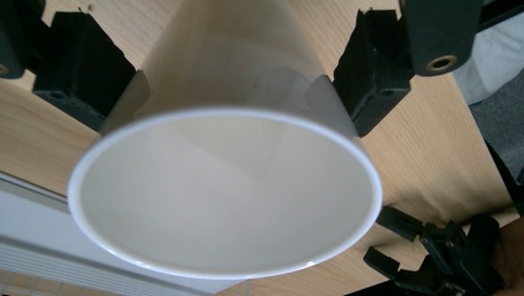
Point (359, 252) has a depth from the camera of 36.7 cm.
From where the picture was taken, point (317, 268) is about 39.2 cm away.
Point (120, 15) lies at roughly 14.7 cm from the camera.
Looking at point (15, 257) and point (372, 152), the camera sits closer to point (372, 152).
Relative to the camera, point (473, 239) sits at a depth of 29.1 cm.
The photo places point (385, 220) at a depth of 27.8 cm.
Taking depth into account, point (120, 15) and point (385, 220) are 28.6 cm apart.
